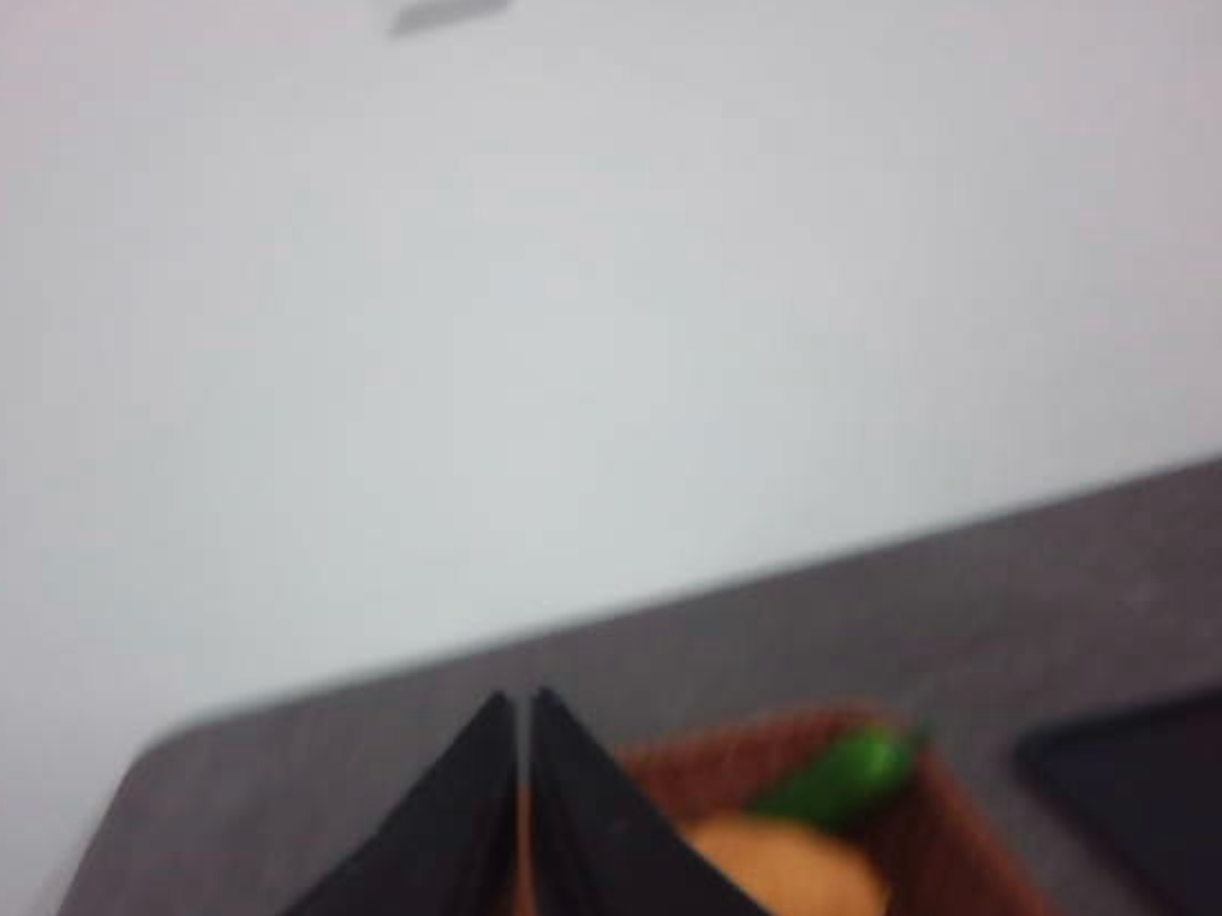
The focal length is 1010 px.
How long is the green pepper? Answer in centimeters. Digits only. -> 6.8
